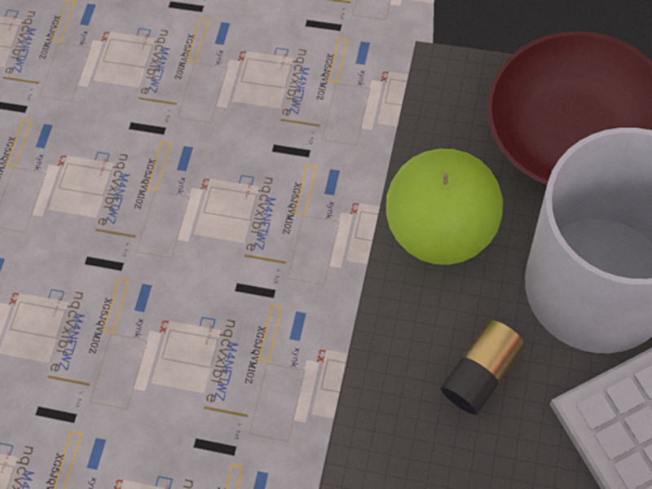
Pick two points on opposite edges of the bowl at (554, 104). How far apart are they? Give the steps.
Real span ≈ 11.2 cm
Opposite edges: (493, 137), (646, 57)
Span in the image = √((646 − 493)² + (137 − 57)²) = 173 px
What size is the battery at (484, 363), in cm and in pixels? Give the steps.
Real span ≈ 5.4 cm
Opposite edges: (455, 405), (510, 328)
Span in the image = √((510 − 455)² + (405 − 328)²) = 95 px
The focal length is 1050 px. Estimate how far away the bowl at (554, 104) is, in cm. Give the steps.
Distance = focal length × real span / span in the image = 1050 × 11.2 / 173 = 68.0 cm
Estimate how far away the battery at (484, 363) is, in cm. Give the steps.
Distance = focal length × real span / span in the image = 1050 × 5.4 / 95 = 59.7 cm
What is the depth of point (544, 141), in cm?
67.5
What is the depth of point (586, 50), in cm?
68.2
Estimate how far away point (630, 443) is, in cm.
58.2
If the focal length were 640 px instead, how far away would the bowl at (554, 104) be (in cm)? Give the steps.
Distance = focal length × real span / span in the image = 640 × 11.2 / 173 = 41.4 cm
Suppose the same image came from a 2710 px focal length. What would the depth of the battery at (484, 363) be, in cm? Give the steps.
Distance = focal length × real span / span in the image = 2710 × 5.4 / 95 = 154.0 cm
